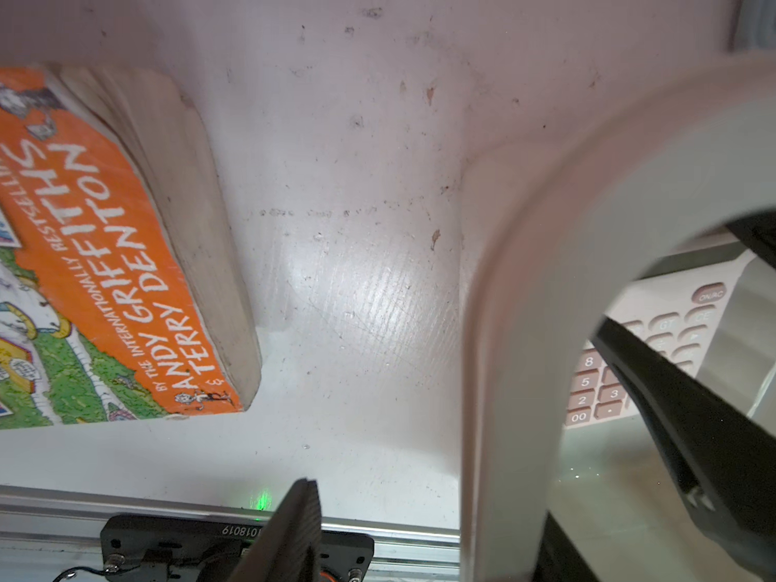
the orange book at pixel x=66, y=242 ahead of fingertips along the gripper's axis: 1.8 inches
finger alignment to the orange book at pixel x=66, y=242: Left: 4.6 inches, up: 2.1 inches
